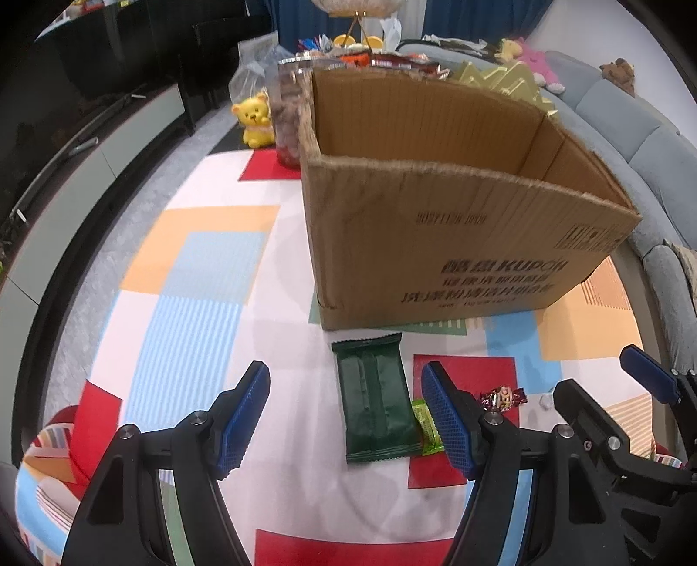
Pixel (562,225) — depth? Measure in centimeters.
Approximately 10.4 cm.
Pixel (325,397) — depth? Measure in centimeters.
Approximately 18.5 cm.
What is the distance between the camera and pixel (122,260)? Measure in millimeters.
Approximately 764 mm.
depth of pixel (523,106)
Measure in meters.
Approximately 0.161 m.
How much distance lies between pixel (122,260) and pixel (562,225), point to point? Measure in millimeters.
Approximately 1183 mm.
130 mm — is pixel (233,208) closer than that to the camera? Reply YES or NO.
NO.
